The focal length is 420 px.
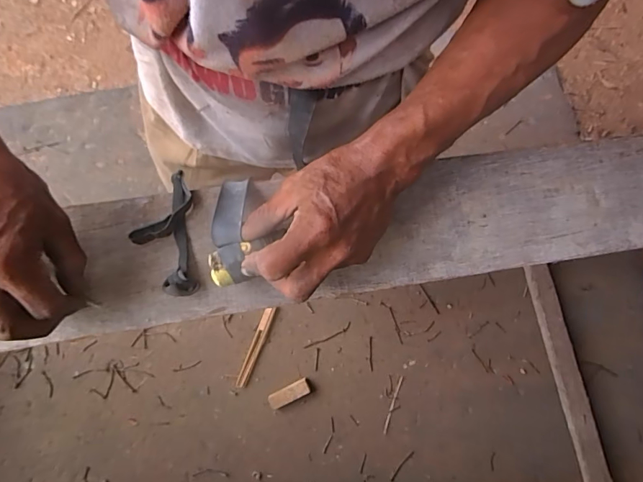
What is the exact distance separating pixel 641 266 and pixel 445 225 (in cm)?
107.4

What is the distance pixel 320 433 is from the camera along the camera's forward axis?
1.101m

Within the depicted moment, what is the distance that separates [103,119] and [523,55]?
4.187ft

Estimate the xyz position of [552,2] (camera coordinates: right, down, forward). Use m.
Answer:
(0.167, -0.172, 0.296)

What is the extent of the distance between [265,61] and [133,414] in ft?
3.546

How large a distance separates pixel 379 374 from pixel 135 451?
0.654 m

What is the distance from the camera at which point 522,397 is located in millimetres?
1099

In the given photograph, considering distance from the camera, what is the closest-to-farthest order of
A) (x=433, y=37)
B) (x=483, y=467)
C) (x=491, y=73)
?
(x=491, y=73)
(x=433, y=37)
(x=483, y=467)

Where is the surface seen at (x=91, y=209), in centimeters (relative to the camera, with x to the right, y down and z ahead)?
(-20.1, -2.7, 37.5)

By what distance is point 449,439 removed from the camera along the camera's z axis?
109.6 centimetres

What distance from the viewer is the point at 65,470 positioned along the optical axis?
3.535 feet

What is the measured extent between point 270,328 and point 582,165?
91.0 centimetres

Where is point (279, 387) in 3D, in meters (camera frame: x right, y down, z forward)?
(-0.109, 0.387, 1.114)

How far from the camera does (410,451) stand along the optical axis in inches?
42.68

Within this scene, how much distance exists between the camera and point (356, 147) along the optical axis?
12.83 inches

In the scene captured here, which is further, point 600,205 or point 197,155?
point 197,155

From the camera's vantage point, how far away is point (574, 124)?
1257 mm

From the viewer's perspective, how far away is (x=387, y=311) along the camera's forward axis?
1.171 m

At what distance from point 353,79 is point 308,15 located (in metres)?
0.089

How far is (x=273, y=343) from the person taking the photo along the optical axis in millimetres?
1149

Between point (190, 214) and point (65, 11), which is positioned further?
point (65, 11)

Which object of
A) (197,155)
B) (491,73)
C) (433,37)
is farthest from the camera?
(197,155)

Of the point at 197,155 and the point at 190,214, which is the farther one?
the point at 197,155
